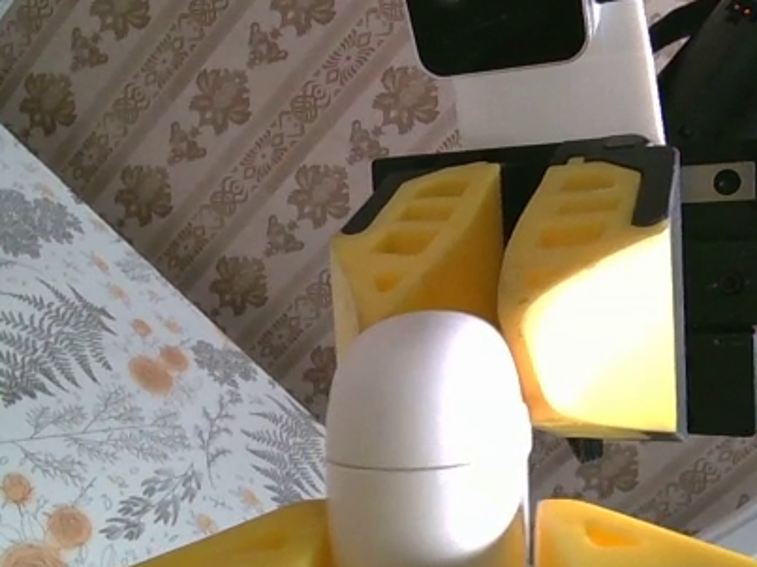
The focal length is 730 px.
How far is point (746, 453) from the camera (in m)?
0.761
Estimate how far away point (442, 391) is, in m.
0.079
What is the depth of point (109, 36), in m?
0.755
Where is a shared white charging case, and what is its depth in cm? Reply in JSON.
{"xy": [427, 509], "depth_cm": 7.6}
